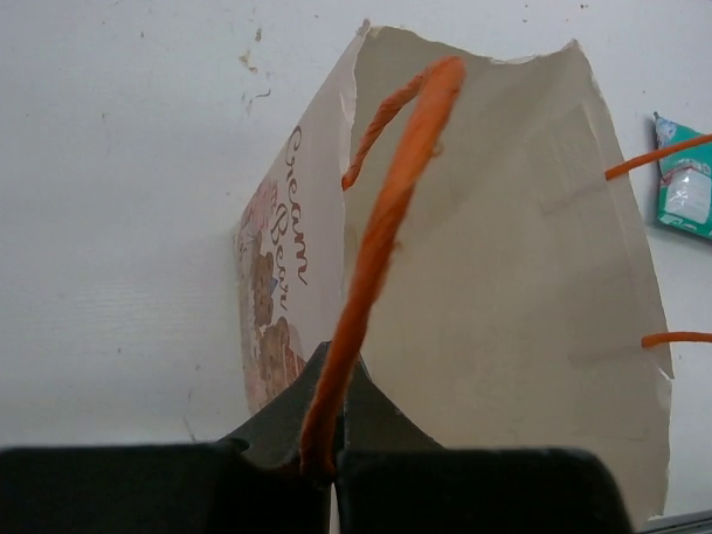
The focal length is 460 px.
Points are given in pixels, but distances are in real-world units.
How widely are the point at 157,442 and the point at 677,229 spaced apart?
62.1 cm

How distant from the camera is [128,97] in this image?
0.408 m

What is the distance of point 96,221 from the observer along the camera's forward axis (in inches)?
14.89

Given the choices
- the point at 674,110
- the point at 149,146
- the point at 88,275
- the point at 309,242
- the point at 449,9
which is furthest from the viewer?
the point at 674,110

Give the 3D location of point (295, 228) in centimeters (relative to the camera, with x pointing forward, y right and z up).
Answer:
(18.1, -2.4, 1.5)

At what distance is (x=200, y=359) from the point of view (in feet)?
1.235

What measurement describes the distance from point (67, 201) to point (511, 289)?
0.353m

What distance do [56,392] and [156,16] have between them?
1.133 ft

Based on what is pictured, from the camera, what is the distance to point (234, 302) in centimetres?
39.4

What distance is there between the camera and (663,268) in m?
0.537

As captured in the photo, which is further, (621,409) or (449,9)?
(449,9)

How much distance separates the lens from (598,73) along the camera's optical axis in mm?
582

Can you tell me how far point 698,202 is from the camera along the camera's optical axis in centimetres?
53.5

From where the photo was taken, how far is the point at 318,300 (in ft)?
0.497

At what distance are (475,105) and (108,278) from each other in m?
0.316

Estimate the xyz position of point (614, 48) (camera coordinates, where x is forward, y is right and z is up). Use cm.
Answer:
(60.0, 34.7, 29.4)

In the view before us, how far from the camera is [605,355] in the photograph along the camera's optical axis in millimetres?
210

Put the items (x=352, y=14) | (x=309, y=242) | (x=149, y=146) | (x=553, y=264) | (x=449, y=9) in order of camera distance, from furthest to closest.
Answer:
1. (x=449, y=9)
2. (x=352, y=14)
3. (x=149, y=146)
4. (x=553, y=264)
5. (x=309, y=242)

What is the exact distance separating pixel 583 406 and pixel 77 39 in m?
0.488

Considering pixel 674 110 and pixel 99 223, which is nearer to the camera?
pixel 99 223

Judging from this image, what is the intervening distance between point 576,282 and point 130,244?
33.8 centimetres

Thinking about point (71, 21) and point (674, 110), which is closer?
point (71, 21)

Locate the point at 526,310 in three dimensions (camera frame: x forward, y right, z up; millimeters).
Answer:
(256, 97, -25)
